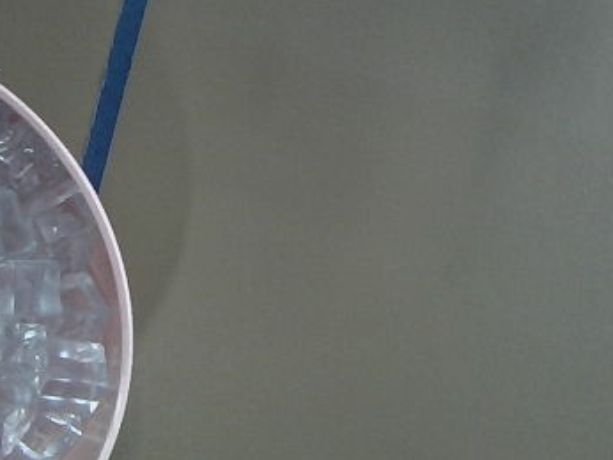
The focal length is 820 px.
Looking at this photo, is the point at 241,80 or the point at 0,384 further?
the point at 241,80

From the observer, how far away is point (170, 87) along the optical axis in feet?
1.14

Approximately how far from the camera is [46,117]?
13.52 inches

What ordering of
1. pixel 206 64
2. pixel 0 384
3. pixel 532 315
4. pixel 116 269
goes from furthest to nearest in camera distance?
1. pixel 532 315
2. pixel 206 64
3. pixel 0 384
4. pixel 116 269

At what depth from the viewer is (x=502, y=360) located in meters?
0.37

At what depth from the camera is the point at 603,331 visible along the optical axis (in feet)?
1.24

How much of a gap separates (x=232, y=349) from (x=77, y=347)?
8.0 centimetres

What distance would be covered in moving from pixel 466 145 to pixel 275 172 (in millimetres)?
85

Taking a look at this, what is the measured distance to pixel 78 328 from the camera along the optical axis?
302 mm

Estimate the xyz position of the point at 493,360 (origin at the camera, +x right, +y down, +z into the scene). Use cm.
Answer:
(8.4, 5.8, 37.4)

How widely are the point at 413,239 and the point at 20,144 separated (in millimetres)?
173

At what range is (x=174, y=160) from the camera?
1.153 feet

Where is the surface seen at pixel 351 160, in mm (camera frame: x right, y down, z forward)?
(20, -31, 358)

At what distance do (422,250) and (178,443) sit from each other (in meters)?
0.14

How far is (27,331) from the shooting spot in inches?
11.76

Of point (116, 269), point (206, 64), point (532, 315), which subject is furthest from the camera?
point (532, 315)

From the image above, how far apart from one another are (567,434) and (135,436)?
0.641 feet

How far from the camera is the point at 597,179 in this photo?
368mm

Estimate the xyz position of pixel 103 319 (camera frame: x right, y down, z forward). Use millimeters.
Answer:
(-75, 33, 300)

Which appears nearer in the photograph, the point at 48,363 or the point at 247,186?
the point at 48,363

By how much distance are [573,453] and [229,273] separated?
0.18 m

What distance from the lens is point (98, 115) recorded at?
34.6cm

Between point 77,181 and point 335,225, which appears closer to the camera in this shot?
point 77,181
